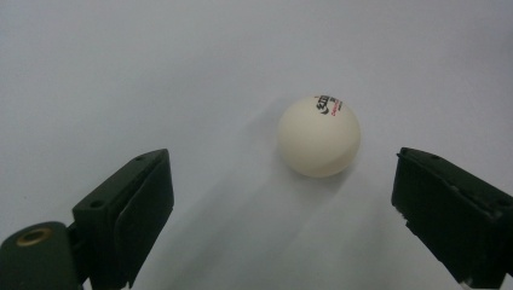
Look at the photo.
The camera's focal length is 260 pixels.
Set the gripper width for the ball at 318,137: how wide is it?
Options: 0.037 meters | 0.058 meters
0.037 meters
Looking at this photo, what's the depth of the ball at 318,137?
Options: 0.111 meters | 0.184 meters
0.111 meters
